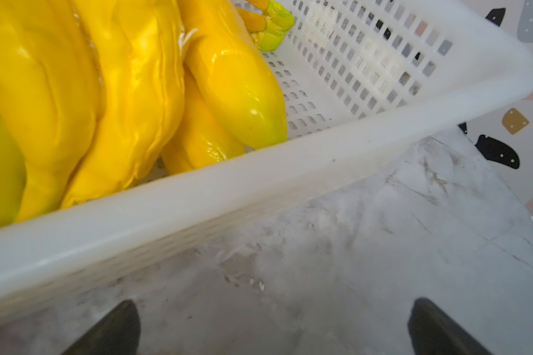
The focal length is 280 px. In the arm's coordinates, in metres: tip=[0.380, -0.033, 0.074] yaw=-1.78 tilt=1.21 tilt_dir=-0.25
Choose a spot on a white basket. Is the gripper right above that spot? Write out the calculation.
White basket: pixel (314, 162)
Where the gripper would land: (264, 349)
Offset right in the image ~ 0.005 m
Offset up in the image ~ 0.024 m
Image right, in the arm's axes = (cos(yaw), sin(yaw)) = (cos(-1.78), sin(-1.78)) = (-0.208, -0.978)
Image up, in the arm's axes = (-sin(yaw), cos(yaw)) = (0.978, -0.208)
Move = offset right * image right + offset up * image up = 0.005 * (-0.208, -0.978) + 0.024 * (0.978, -0.208) = (0.022, -0.010) m
New position = tip + move = (0.380, -0.033) + (0.022, -0.010) = (0.402, -0.043) m
Distance to move = sqrt(0.022**2 + (-0.010)**2) = 0.024 m
Lined up (within 0.02 m)? 0.024 >= 0.02, so no
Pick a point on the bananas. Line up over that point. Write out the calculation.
Bananas: pixel (57, 51)
Where the gripper would land: (264, 349)
Offset right in the image ~ -0.077 m
Offset up in the image ~ 0.052 m
Image right, in the arm's axes = (cos(yaw), sin(yaw)) = (cos(-1.78), sin(-1.78)) = (-0.208, -0.978)
Image up, in the arm's axes = (-sin(yaw), cos(yaw)) = (0.978, -0.208)
Move = offset right * image right + offset up * image up = -0.077 * (-0.208, -0.978) + 0.052 * (0.978, -0.208) = (0.067, 0.064) m
New position = tip + move = (0.380, -0.033) + (0.067, 0.064) = (0.447, 0.031) m
Distance to move = sqrt(0.067**2 + 0.064**2) = 0.093 m
Lined up already (within 0.02 m)? 0.093 >= 0.02, so no
